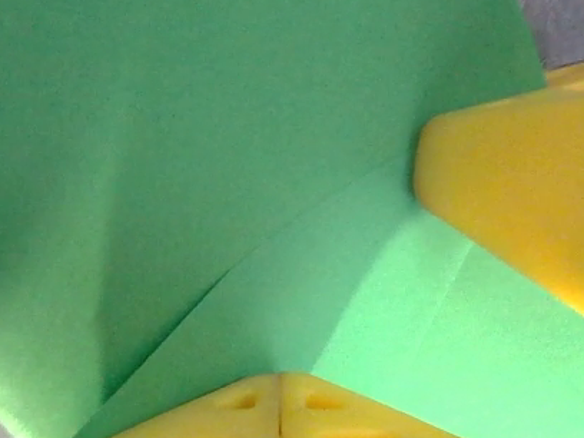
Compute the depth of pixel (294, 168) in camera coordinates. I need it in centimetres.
8.6 centimetres
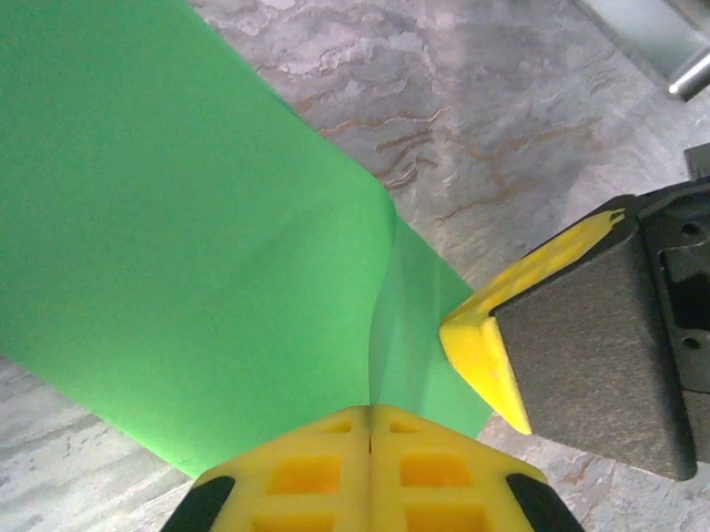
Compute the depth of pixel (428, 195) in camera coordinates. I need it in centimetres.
15.0 centimetres
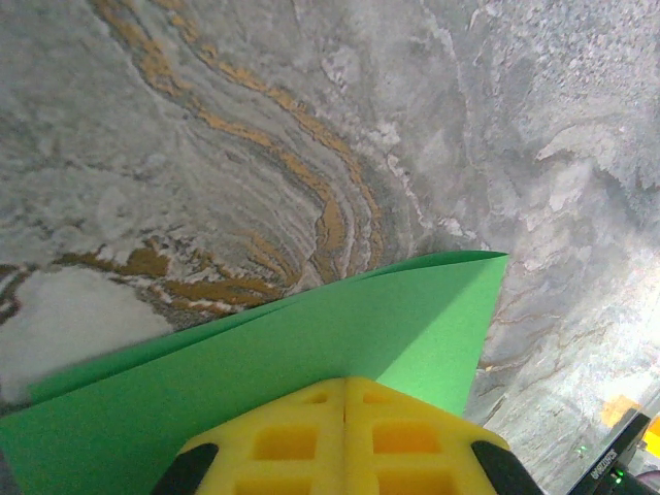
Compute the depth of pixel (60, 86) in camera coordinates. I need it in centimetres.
4.4 centimetres
